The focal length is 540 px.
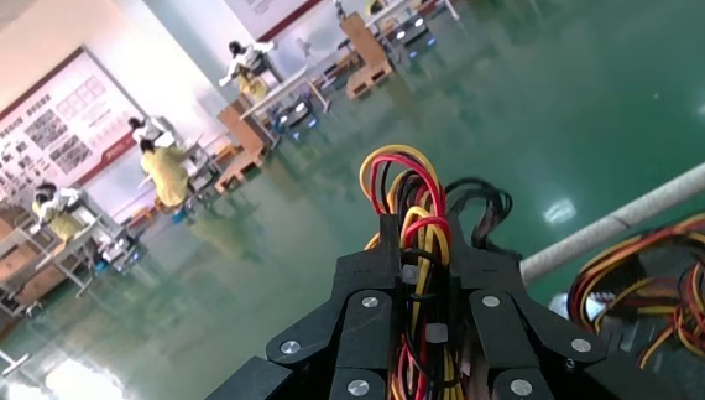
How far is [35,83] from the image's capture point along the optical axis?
697.9 centimetres

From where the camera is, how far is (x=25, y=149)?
7.174 metres

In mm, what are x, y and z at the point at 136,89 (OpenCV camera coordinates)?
(-2774, -1411, 7188)

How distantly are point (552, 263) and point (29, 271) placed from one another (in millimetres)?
8294

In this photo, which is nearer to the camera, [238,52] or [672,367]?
[672,367]

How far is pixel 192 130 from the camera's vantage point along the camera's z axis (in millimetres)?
7432

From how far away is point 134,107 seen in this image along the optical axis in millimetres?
7238

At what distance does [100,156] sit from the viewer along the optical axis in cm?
735.8

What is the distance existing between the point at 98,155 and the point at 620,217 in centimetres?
768.1

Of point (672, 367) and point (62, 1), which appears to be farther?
point (62, 1)

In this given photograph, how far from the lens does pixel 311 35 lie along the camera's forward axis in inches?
290.36

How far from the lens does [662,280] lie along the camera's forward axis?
0.401 m

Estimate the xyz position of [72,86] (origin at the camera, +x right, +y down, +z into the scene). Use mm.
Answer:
(-3521, -1425, 7052)

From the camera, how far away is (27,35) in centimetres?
680.9

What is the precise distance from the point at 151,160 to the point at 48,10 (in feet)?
6.840

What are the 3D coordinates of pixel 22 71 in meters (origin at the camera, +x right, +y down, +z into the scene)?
(-4.045, -1.573, 6.914)

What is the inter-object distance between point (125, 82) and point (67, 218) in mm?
2007

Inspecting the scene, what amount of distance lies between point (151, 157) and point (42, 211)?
1.688 meters

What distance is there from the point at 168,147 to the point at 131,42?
1.365 meters

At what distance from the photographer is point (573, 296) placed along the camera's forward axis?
405mm
